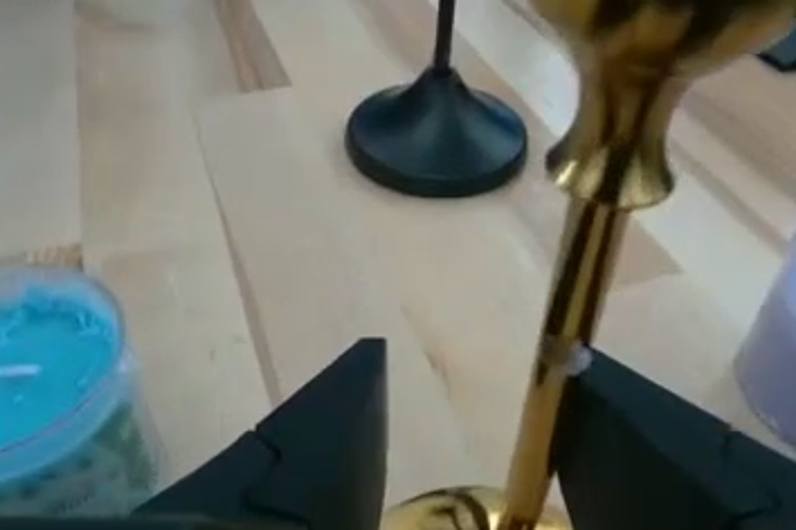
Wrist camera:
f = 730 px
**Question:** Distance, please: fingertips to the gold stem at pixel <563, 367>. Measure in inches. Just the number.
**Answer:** 1.0

